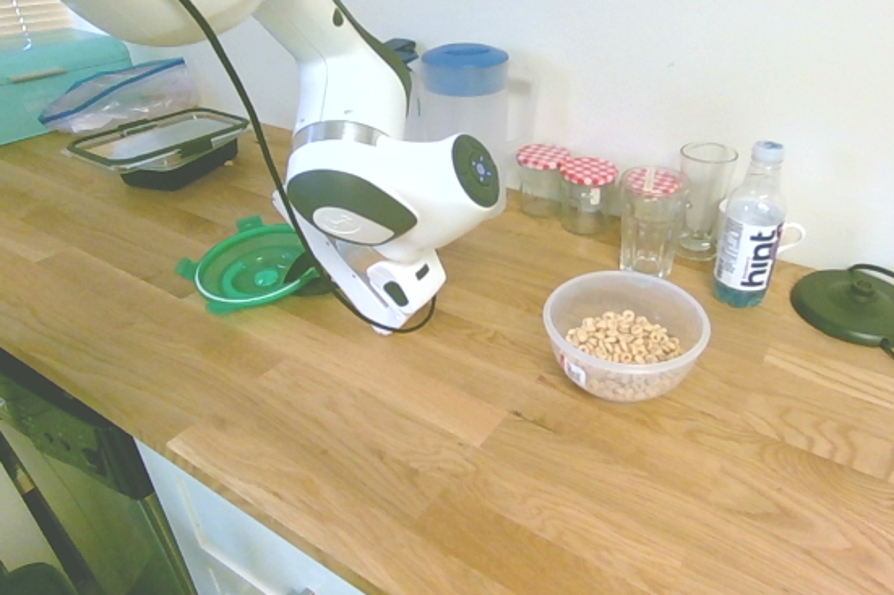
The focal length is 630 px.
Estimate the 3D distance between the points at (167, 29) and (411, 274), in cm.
34.6
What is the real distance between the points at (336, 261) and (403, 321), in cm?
9.8
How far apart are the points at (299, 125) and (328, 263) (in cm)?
20.2
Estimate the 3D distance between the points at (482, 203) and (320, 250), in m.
0.235
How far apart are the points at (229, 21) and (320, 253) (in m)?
0.354
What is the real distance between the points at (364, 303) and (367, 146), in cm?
24.0
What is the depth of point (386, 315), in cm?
68.3
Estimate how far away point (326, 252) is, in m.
0.677
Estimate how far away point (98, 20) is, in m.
0.329
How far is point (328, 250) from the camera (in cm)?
67.5
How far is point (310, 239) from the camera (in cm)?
67.9
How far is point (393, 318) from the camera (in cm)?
67.6
